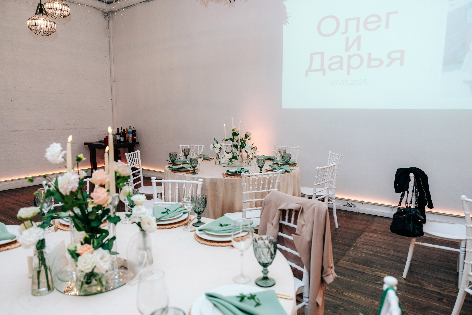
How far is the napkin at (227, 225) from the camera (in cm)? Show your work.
Edges: (199, 226), (255, 226)
Actual span ≈ 30.8 cm
Span in pixels = 255 - 199 = 56 px
Focal length ≈ 310 px
Depth = focal length × actual span / span in pixels = 310 × 30.8 / 56 = 170.5 cm
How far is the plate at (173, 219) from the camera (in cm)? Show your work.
Edges: (156, 224), (187, 214)
Actual span ≈ 19.3 cm
Span in pixels = √((187 - 156)² + (224 - 214)²) = 33 px
Depth = focal length × actual span / span in pixels = 310 × 19.3 / 33 = 181.3 cm
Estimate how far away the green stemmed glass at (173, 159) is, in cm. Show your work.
Edges: (172, 152), (173, 165)
Actual span ≈ 15.9 cm
Span in pixels = √((173 - 172)² + (165 - 152)²) = 13 px
Depth = focal length × actual span / span in pixels = 310 × 15.9 / 13 = 379.2 cm
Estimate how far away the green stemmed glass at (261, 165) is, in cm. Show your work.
Edges: (260, 156), (260, 172)
Actual span ≈ 17.2 cm
Span in pixels = 172 - 156 = 16 px
Depth = focal length × actual span / span in pixels = 310 × 17.2 / 16 = 333.2 cm
